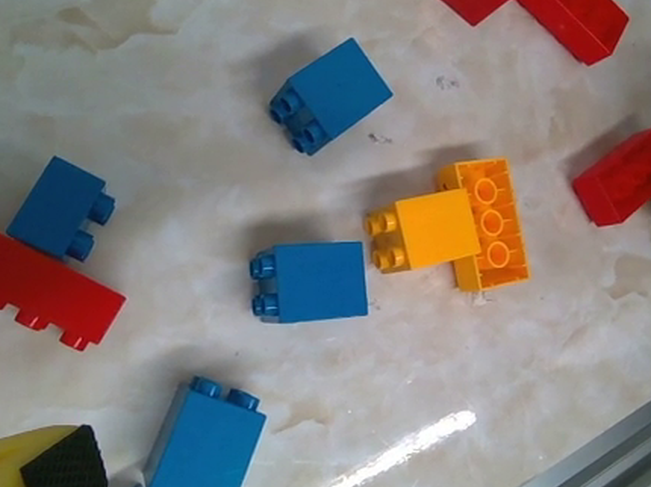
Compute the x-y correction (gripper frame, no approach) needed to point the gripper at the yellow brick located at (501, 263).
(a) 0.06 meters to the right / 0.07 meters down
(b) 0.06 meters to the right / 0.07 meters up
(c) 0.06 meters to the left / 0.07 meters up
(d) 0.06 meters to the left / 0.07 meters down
a
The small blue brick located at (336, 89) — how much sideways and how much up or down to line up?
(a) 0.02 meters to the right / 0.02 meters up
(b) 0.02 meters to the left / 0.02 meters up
b
